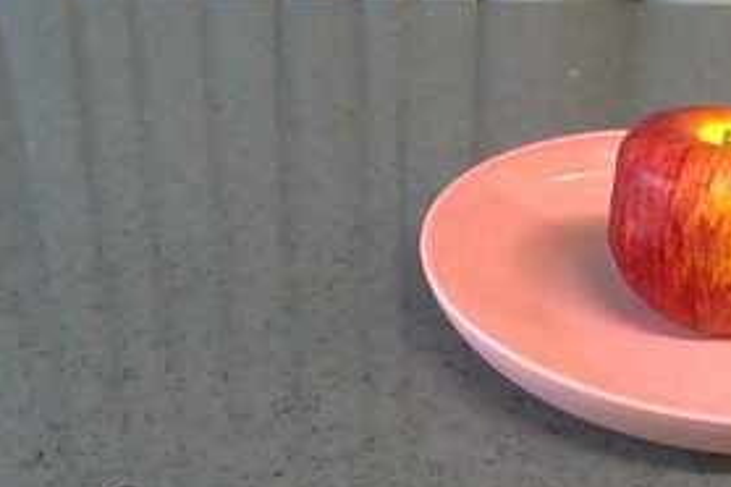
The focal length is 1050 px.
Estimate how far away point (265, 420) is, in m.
0.299
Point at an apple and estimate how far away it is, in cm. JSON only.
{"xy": [716, 218], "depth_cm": 29.3}
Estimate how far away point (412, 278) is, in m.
0.373
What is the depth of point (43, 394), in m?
0.309
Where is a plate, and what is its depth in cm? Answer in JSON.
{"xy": [533, 297], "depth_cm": 35.1}
